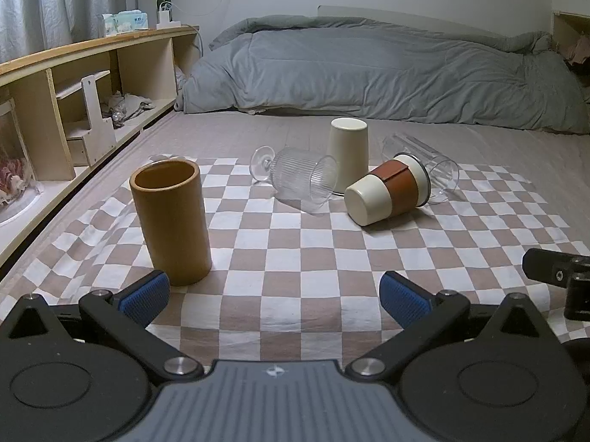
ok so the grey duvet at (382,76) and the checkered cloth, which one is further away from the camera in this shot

grey duvet

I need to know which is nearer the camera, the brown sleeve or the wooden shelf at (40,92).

brown sleeve

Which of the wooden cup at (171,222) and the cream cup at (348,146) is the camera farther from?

cream cup

